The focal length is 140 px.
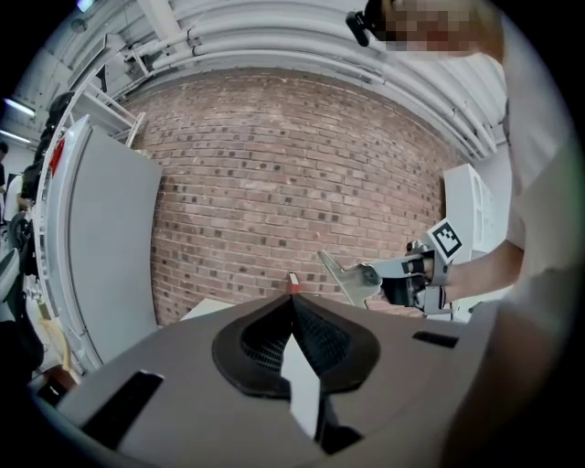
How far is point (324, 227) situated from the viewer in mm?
770

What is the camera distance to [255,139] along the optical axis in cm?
73.3

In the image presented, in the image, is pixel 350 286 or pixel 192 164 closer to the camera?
pixel 350 286

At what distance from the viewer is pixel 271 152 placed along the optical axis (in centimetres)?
74.1

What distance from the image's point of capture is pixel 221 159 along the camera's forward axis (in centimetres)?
71.9

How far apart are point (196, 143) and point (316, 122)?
2.636 ft

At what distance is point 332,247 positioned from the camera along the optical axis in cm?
77.5

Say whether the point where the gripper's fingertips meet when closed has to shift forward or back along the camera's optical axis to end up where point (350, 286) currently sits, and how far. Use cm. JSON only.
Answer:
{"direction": "forward", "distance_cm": 11.7}

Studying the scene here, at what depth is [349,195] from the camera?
2.563 feet

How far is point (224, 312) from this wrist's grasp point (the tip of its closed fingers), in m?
0.06

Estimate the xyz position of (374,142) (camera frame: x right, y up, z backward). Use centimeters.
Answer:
(59.2, 64.8, -80.0)

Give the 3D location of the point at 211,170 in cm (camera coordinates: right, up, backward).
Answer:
(-47.5, 36.9, -71.5)

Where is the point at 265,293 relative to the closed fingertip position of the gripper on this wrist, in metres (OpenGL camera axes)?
(-0.157, -0.300, -0.637)

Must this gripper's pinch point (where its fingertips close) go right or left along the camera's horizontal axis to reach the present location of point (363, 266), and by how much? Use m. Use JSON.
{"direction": "right", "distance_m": 0.119}

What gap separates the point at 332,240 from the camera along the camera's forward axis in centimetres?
77.5

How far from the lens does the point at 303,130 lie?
0.76 meters

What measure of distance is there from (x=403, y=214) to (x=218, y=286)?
1306mm

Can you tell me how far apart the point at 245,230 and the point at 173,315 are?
815 millimetres

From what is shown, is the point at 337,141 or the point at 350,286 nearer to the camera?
the point at 350,286

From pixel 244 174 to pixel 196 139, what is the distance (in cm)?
45.9

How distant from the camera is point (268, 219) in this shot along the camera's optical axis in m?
0.74

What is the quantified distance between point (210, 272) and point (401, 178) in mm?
1428

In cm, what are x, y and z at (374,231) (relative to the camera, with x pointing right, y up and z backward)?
(52.3, 0.4, -79.8)

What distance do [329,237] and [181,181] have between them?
970mm

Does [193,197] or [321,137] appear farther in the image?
[321,137]
